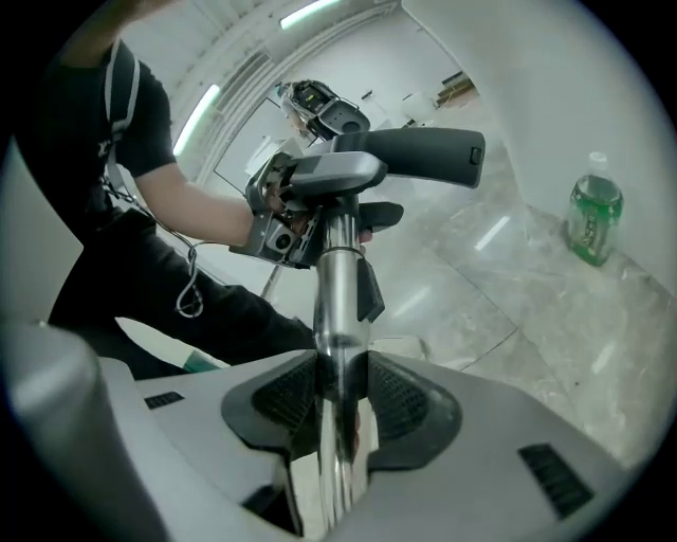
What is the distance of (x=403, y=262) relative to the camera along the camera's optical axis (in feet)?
1.91

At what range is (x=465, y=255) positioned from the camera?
1.273ft

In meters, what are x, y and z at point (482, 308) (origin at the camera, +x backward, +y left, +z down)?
(-0.286, -0.313, 0.081)

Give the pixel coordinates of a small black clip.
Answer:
[370,291]

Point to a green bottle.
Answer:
(591, 217)

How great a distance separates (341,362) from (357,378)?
0.02 m

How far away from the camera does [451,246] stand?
0.45 meters

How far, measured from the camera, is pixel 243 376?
0.06 meters

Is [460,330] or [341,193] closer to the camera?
[341,193]

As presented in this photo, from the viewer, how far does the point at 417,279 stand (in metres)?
0.48

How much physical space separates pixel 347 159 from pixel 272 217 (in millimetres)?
106

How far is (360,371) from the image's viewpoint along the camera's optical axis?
3.87 inches

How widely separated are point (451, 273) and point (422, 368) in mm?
422

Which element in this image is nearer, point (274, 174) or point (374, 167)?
point (374, 167)

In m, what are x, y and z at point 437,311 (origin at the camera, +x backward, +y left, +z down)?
(-0.373, -0.245, 0.102)

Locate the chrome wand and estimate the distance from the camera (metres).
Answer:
[339,308], 0.105 metres

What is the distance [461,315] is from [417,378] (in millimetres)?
354

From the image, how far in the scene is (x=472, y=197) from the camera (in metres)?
0.47

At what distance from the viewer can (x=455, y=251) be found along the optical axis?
0.42m

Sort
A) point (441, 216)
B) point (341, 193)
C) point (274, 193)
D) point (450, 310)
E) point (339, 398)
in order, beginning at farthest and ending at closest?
point (441, 216)
point (450, 310)
point (274, 193)
point (341, 193)
point (339, 398)
